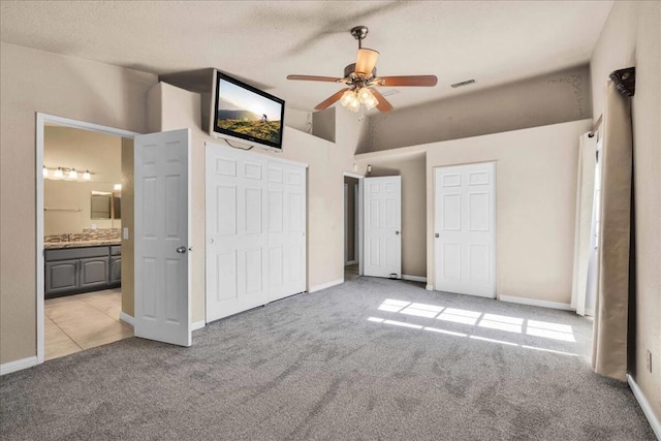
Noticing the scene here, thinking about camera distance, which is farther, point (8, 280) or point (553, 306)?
point (553, 306)

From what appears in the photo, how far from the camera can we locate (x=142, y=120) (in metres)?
3.57

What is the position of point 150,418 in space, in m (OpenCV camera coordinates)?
(-1.16, 1.27, 1.98)

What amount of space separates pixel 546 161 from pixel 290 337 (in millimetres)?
4186

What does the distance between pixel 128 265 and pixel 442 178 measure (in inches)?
189

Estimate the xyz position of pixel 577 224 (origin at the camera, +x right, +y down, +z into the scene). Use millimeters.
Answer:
(3258, 54, 4066)

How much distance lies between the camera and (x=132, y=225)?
12.2 ft

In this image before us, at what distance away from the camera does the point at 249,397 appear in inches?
86.8

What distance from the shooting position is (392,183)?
630 centimetres

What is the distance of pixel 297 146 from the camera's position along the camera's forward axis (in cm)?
494

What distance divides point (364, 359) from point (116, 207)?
238 inches

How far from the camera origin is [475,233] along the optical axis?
4.98 meters

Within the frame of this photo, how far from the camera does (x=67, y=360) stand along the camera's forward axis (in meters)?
2.82

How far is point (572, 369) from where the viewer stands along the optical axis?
2607 mm

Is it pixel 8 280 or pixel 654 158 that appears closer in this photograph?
pixel 654 158

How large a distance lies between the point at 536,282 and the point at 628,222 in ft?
8.04

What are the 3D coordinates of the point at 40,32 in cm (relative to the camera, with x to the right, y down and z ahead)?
(-252, -163, 269)

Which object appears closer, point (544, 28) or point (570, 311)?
point (544, 28)

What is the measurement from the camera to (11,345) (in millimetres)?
2689

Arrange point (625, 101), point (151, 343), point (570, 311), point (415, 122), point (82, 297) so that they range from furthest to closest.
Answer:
1. point (415, 122)
2. point (82, 297)
3. point (570, 311)
4. point (151, 343)
5. point (625, 101)

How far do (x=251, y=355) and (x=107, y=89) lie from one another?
125 inches

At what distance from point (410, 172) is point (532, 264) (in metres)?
2.67

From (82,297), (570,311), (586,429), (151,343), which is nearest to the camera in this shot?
(586,429)
